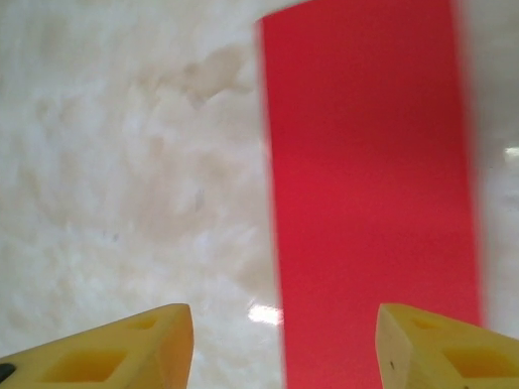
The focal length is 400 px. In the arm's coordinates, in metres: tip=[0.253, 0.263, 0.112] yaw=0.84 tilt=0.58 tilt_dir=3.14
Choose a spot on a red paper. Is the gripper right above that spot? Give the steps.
Red paper: at (374, 214)
Going straight down, the gripper lands at: (371, 241)
Offset right in the image ≈ 0.001 m
Offset up in the image ≈ 0.013 m
Image right, in the arm's axes = (cos(yaw), sin(yaw)) = (cos(0.84), sin(0.84)) = (0.667, 0.745)
Image up, in the arm's axes = (-sin(yaw), cos(yaw)) = (-0.745, 0.667)
Move = offset right · image right + offset up · image up = 0.001 · (0.667, 0.745) + 0.013 · (-0.745, 0.667) = (-0.009, 0.009) m
Goal = tip + move = (0.253, 0.263) + (-0.009, 0.009) = (0.244, 0.272) m
Distance to move = √((-0.009)² + 0.009²) = 0.013 m
Lined up (within 0.02 m)? 0.013 < 0.02, so yes
